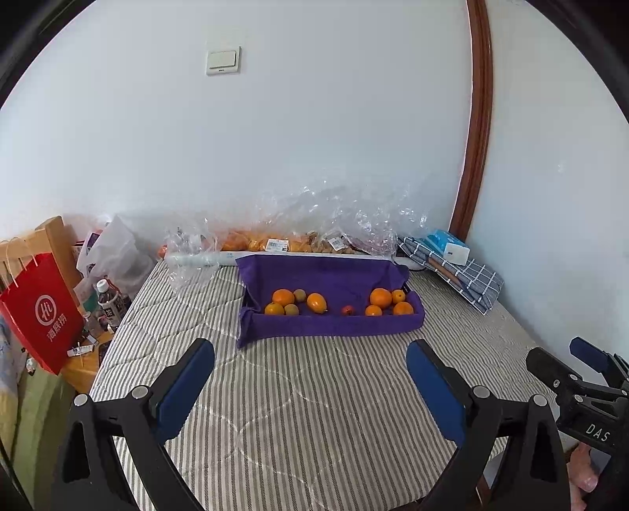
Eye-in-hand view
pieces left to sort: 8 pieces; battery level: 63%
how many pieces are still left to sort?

there are 8 pieces left to sort.

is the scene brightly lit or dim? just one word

bright

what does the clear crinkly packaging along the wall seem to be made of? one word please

plastic

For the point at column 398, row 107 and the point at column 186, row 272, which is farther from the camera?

the point at column 398, row 107

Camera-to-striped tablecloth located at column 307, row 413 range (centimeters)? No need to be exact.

27cm

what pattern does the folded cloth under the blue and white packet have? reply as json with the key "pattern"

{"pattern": "checked"}

